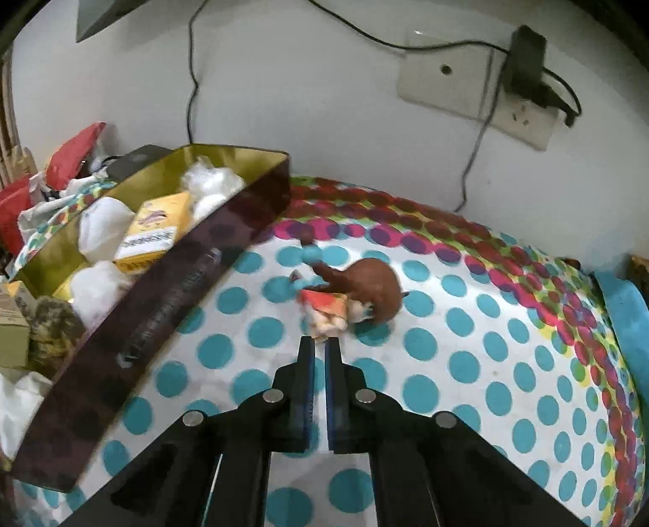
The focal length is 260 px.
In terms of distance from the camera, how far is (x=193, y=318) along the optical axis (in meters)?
0.159

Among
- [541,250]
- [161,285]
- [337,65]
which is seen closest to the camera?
[161,285]

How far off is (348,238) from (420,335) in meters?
0.107

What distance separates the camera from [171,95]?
30.2 cm

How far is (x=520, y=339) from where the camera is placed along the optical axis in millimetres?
156

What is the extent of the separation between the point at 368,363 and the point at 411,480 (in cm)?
10.4

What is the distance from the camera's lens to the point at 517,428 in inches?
4.17

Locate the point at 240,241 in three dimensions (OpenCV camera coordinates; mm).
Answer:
(-66, -17, 196)

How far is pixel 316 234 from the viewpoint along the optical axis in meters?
0.231

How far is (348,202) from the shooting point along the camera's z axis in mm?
276

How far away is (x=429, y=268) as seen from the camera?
20.8cm

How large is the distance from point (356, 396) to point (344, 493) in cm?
7.1

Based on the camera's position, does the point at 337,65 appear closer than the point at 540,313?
No

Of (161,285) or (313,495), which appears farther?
(161,285)

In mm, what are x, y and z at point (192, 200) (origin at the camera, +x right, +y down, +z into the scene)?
(-118, -58, 208)

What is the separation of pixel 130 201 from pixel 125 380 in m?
0.199

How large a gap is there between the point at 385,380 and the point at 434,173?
0.232 m

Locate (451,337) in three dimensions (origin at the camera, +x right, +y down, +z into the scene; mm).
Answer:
(89, 50, 159)

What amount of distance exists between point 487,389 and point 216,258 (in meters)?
0.206

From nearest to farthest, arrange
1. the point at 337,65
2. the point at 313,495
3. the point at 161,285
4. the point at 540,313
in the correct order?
1. the point at 313,495
2. the point at 161,285
3. the point at 540,313
4. the point at 337,65

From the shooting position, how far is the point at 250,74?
0.255m

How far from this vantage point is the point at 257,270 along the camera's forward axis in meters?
0.196

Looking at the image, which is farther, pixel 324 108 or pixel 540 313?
pixel 324 108
